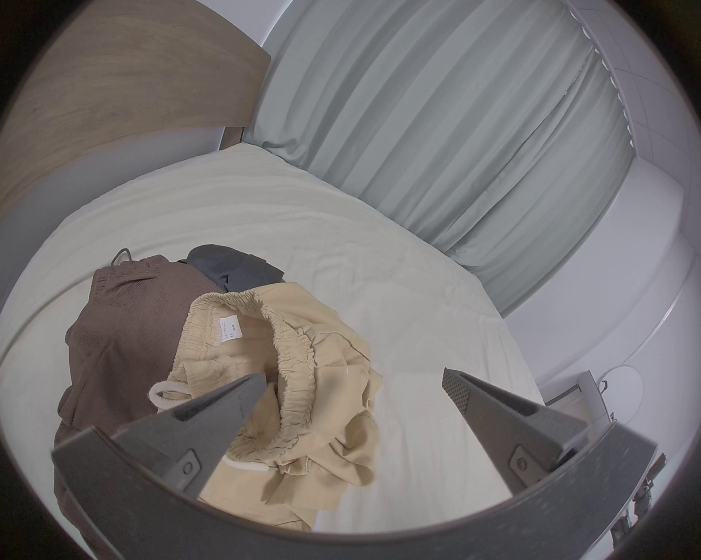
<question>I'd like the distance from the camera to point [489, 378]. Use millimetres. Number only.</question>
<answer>479</answer>
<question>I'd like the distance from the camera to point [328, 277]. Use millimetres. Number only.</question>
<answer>420</answer>
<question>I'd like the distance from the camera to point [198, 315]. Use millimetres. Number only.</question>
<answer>167</answer>
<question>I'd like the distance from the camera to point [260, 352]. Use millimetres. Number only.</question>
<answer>191</answer>
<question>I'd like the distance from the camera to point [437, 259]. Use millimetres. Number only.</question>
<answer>1083</answer>
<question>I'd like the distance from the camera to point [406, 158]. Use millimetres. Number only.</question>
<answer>912</answer>
